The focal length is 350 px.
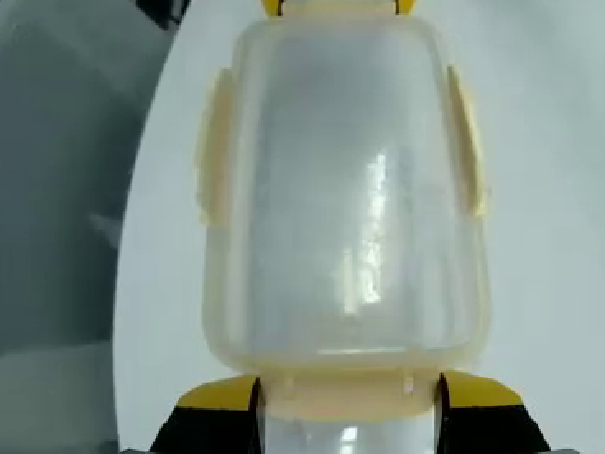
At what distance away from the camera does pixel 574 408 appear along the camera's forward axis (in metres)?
0.18

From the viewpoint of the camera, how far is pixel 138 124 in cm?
30.5

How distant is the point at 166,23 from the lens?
658 millimetres

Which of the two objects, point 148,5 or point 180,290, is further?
point 148,5

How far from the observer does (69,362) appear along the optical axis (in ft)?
0.72

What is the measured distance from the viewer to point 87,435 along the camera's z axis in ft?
0.68

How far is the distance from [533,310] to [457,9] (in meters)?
0.31

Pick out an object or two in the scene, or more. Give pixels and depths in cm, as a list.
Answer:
- tabletop (604, 168): 23.1 cm

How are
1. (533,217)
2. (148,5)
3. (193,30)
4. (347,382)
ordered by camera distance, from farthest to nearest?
(148,5) → (193,30) → (533,217) → (347,382)

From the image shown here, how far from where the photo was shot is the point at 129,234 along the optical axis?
0.834 feet

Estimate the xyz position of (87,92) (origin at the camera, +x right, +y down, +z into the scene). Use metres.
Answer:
(-0.193, -0.113, 0.249)

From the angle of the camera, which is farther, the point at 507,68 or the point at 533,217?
the point at 507,68

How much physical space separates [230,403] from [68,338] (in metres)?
0.22

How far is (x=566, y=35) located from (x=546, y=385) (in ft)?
1.27

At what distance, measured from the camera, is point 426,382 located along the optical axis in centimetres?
10.2

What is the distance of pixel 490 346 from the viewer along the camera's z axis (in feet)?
0.67

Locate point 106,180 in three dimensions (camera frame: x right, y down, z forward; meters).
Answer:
(-0.177, -0.039, 0.275)

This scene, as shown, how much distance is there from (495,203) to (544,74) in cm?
17.0
